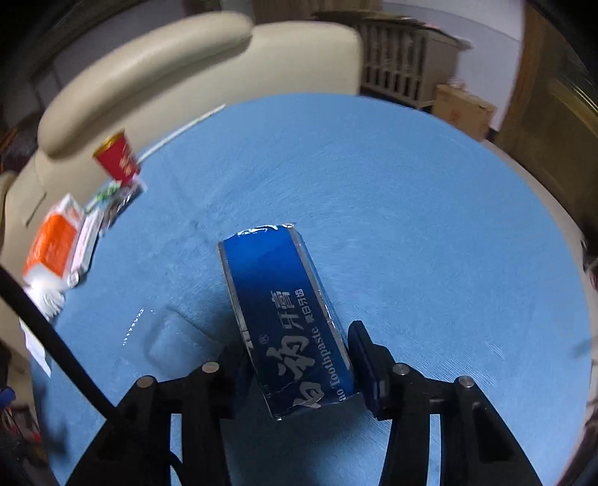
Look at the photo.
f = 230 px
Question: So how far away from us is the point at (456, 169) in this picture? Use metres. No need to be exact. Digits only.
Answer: 0.23

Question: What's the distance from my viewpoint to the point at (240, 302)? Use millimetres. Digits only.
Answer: 102

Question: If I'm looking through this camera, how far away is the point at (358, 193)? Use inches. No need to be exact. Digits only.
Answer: 8

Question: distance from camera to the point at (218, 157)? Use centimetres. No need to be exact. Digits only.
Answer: 27

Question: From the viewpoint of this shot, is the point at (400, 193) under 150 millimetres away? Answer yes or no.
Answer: no

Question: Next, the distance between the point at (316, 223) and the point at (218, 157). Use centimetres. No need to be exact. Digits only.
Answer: 18

